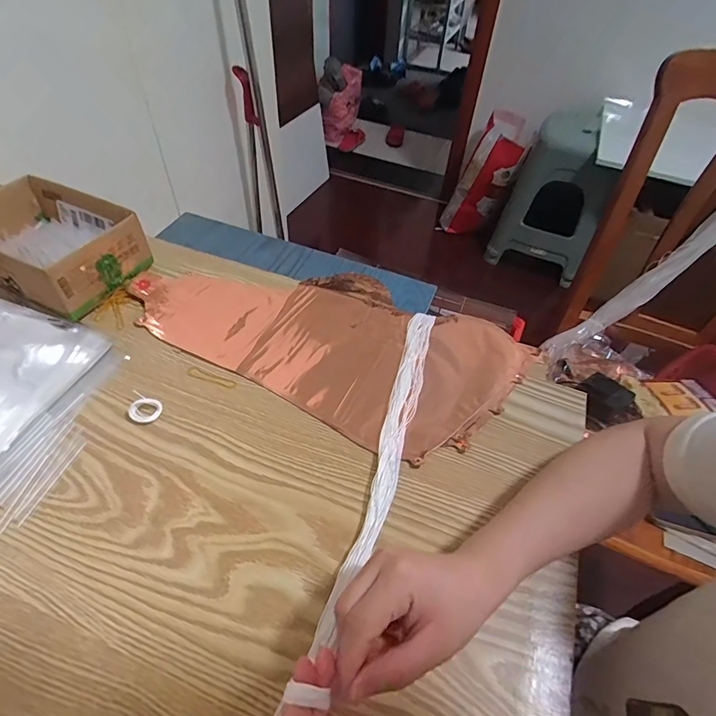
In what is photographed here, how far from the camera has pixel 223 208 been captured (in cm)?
130.0

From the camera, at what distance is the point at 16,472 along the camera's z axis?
0.38 meters

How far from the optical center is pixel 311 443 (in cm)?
41.2

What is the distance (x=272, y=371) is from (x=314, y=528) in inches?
6.68

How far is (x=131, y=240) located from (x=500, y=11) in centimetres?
126.8

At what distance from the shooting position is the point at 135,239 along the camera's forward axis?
52.2 cm

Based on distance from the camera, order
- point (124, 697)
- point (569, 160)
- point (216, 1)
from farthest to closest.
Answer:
point (569, 160), point (216, 1), point (124, 697)

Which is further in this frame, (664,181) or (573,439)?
(664,181)

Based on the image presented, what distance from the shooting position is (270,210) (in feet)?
4.07

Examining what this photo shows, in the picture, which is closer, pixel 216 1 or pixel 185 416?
pixel 185 416

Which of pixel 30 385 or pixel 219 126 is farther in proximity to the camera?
pixel 219 126

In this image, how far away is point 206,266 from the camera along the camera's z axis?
56.9cm

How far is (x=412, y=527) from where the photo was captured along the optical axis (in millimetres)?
367

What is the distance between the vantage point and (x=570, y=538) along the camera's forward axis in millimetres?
322

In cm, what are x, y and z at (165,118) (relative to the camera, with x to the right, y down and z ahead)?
(-50.4, -62.6, 114.8)

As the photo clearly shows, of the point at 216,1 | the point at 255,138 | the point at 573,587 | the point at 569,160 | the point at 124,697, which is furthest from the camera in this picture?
the point at 569,160

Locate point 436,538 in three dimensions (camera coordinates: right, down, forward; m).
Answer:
(0.064, 0.149, 0.362)

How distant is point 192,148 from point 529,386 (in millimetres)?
1128

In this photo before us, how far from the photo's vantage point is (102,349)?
0.46 metres

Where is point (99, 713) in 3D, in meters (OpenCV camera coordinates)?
(-0.164, 0.227, 0.280)

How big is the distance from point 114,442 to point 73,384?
8.2 cm

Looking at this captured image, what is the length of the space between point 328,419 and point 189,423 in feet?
0.44

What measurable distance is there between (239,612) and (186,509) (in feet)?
0.31
